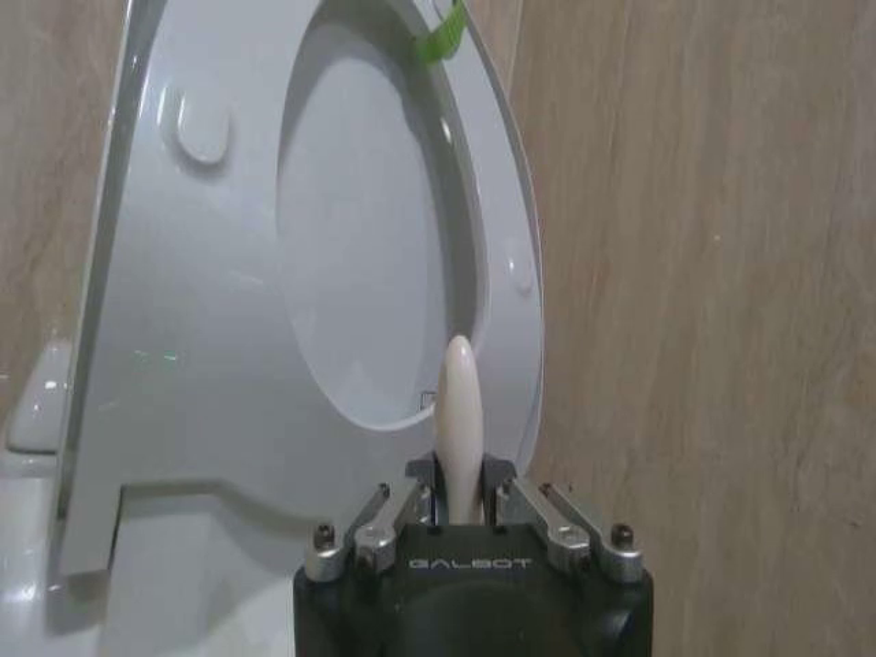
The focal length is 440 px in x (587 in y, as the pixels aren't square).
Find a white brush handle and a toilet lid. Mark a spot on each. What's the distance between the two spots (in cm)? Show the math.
White brush handle: at (457, 404), depth ≈ 18.1 cm
Toilet lid: at (315, 212), depth ≈ 38.3 cm
Offset in the image plane ≈ 15.2 cm
Depth offset = 38.3 - 18.1 = 20.2 cm
Straight-line distance = sqrt(offset in the image plane^2 + depth offset^2) = sqrt(15.2^2 + 20.2^2) = 25.3 cm
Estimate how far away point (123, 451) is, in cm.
24.8
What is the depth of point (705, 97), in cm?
66.8
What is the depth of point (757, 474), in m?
0.555
